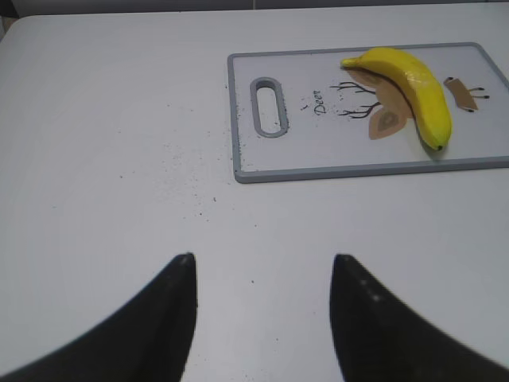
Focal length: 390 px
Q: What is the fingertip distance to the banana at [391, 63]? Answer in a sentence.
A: Measured from the fingertips, the banana at [391, 63] is 17.3 in away.
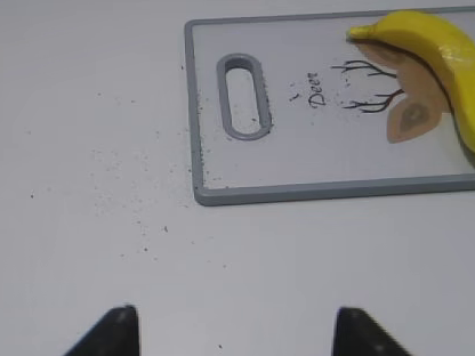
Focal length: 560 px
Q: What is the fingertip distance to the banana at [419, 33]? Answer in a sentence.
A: Measured from the fingertips, the banana at [419, 33] is 17.3 in away.
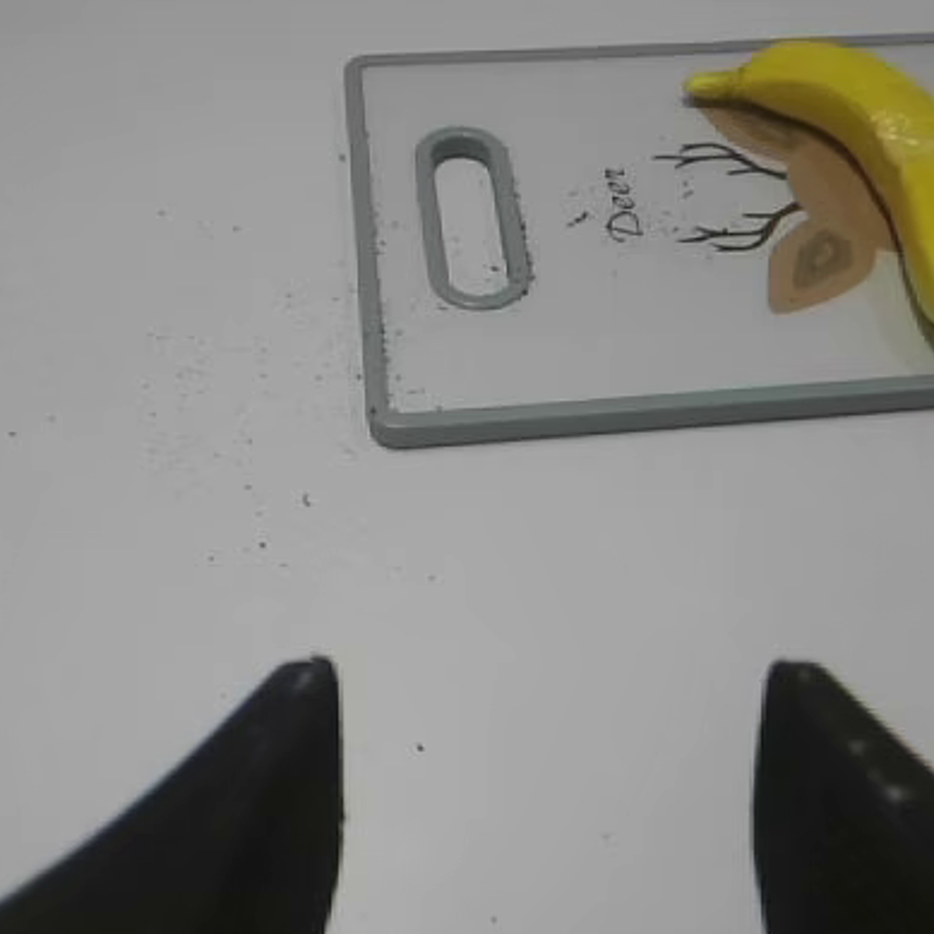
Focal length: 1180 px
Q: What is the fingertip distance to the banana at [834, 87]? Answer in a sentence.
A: Measured from the fingertips, the banana at [834, 87] is 17.1 in away.
